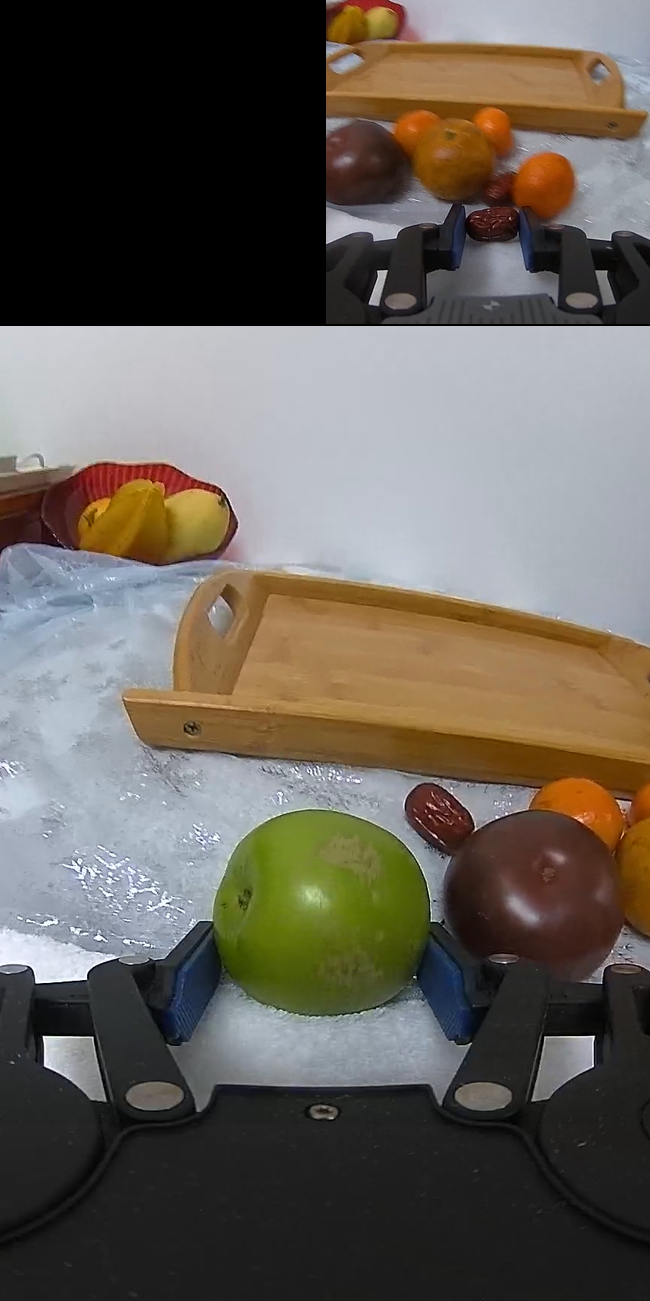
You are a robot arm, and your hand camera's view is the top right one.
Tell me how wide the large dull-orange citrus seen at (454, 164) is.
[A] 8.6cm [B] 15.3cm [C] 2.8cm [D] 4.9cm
[D]

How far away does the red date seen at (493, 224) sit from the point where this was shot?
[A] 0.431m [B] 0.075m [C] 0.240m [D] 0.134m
[D]

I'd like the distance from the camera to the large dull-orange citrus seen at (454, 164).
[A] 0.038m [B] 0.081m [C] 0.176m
[C]

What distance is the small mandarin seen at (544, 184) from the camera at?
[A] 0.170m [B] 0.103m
[A]

